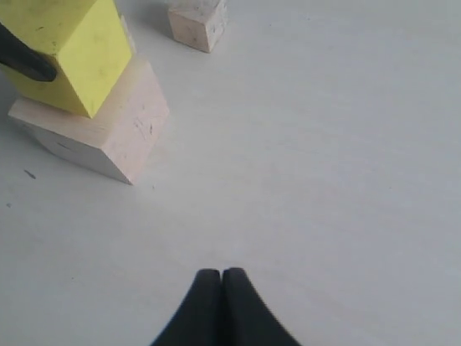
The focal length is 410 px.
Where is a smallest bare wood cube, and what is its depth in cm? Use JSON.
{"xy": [197, 21], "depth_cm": 36.7}
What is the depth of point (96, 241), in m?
0.350
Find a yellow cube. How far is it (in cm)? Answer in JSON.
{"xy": [79, 33], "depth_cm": 24.4}
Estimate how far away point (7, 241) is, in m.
0.359
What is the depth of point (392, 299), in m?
0.311
